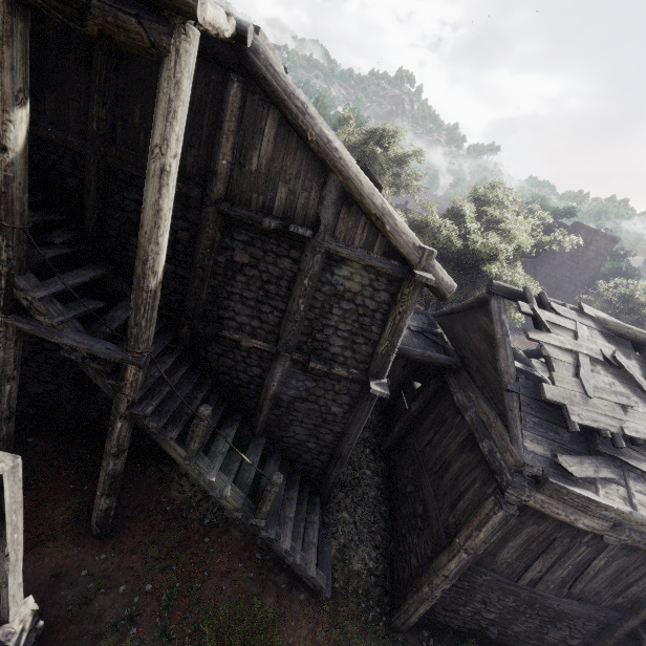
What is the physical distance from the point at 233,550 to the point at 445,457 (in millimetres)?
6168

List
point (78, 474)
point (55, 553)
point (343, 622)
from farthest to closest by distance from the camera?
point (78, 474)
point (343, 622)
point (55, 553)

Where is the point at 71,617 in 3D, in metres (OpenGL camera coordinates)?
(-5.01, -5.87, -6.77)

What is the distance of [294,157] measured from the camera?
22.6 feet

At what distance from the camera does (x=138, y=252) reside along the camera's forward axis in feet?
18.0

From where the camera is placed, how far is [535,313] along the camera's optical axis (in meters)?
8.56

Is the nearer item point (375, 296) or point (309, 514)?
point (375, 296)

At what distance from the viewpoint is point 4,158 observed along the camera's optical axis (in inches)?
196

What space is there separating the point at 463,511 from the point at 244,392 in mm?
6129

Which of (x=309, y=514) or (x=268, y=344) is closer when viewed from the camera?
(x=268, y=344)

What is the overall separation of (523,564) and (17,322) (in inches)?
464

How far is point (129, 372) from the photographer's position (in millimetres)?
6299

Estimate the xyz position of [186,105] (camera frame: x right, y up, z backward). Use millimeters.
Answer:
(-1975, 3146, -4824)

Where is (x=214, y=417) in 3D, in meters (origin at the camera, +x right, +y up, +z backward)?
(-2.66, -2.32, -8.26)

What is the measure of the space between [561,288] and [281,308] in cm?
2972

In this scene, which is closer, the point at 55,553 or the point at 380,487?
the point at 55,553

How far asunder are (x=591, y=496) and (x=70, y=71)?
1364 cm

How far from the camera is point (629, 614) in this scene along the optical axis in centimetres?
837

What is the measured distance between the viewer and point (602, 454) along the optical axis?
797 centimetres

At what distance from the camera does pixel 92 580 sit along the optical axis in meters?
7.36

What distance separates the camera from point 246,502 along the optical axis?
7.77m

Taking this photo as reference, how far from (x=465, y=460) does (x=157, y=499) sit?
27.1 ft

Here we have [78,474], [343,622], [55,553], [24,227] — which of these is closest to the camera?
[24,227]
